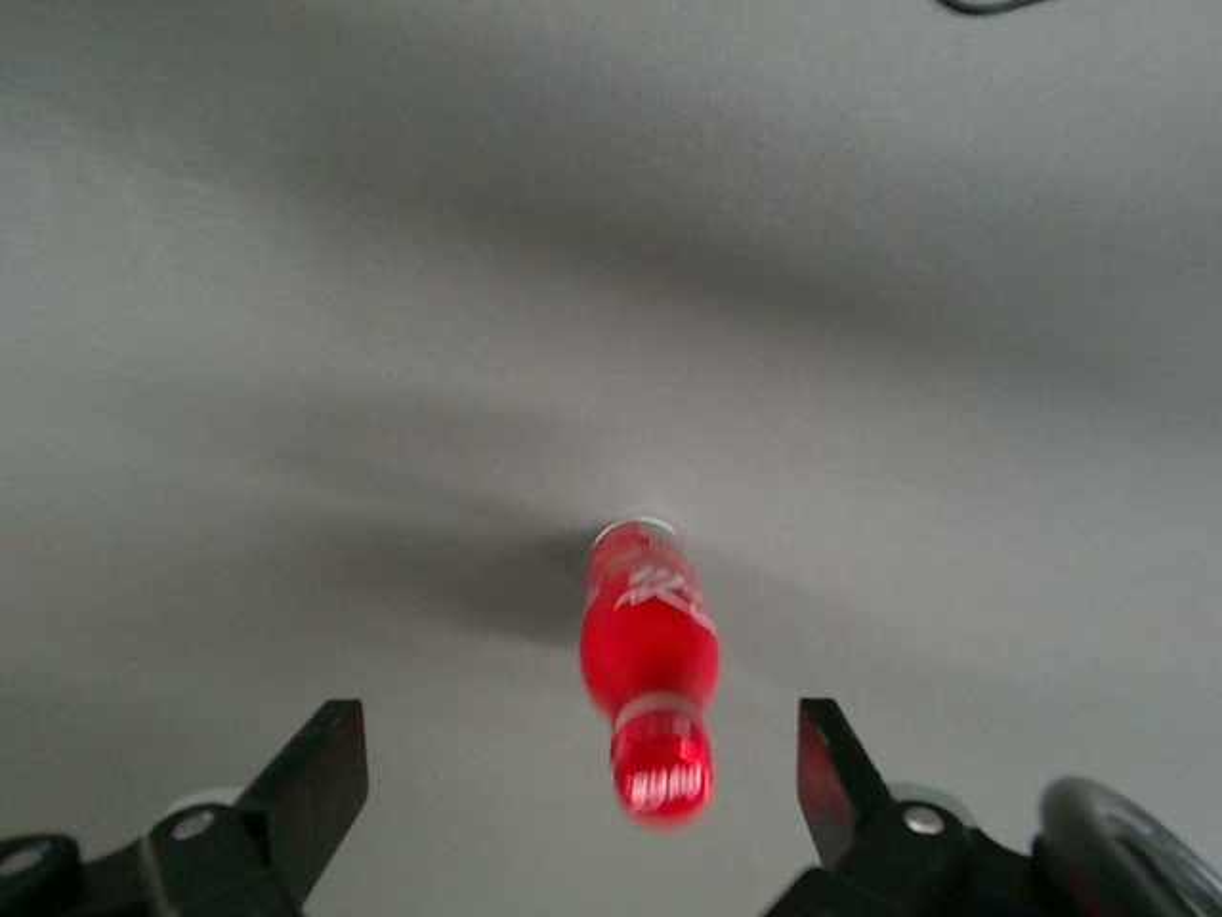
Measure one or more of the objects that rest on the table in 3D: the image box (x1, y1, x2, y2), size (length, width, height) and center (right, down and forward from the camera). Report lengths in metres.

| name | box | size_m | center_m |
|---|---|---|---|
| red plastic bottle | [580, 518, 720, 827] | [0.043, 0.038, 0.179] | [0.012, 0.057, 0.276] |

